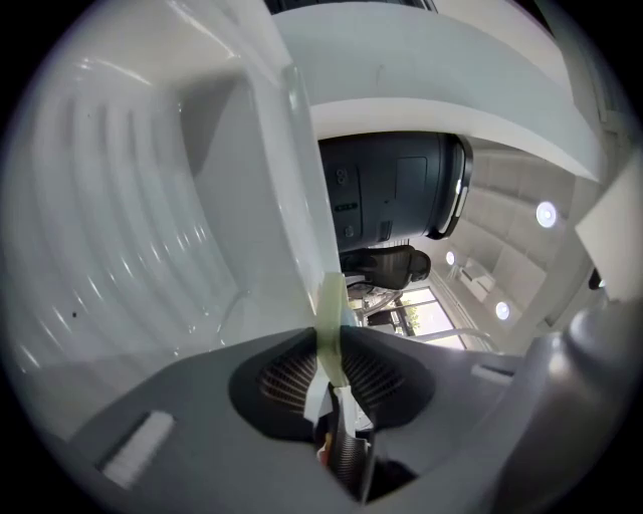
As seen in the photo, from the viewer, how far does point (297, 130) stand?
0.144m

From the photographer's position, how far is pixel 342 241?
0.646 meters

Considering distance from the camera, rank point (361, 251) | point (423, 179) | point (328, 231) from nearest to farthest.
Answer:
point (328, 231)
point (423, 179)
point (361, 251)

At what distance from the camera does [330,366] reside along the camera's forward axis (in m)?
0.104

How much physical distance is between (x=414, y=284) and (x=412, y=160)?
6499mm

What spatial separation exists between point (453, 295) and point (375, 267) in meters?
5.626

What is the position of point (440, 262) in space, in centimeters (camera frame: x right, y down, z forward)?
(497.9, 25.5, 554.4)

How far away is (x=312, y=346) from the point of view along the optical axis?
0.316 ft

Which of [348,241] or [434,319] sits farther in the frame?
[434,319]

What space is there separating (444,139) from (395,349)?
0.657 meters

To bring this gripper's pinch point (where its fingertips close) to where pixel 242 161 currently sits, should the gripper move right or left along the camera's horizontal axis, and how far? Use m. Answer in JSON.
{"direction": "left", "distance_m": 0.068}

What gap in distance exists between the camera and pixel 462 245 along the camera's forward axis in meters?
4.399

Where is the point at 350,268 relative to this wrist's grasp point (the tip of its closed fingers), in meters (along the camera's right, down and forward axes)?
(0.191, 0.036, 1.010)

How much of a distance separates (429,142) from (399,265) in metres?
0.802

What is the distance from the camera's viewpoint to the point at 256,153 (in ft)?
0.313

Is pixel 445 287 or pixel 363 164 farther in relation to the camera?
pixel 445 287

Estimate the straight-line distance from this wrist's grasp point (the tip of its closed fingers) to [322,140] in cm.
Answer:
49.1

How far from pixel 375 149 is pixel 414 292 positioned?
21.989 ft

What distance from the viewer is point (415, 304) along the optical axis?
525.1 cm

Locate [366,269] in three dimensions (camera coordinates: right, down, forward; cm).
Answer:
(31.9, 9.7, 110.7)

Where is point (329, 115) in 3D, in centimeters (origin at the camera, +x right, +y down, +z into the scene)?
(0.9, -23.6, 20.0)

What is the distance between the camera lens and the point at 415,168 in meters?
0.429

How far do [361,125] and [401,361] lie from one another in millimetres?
419

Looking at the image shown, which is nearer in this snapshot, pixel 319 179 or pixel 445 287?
pixel 319 179

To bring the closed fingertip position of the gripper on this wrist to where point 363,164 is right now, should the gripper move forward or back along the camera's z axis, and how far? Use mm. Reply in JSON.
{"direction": "forward", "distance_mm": 324}

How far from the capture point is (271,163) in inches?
4.17

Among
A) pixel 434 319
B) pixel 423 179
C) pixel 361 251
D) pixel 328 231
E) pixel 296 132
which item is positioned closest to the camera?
pixel 296 132
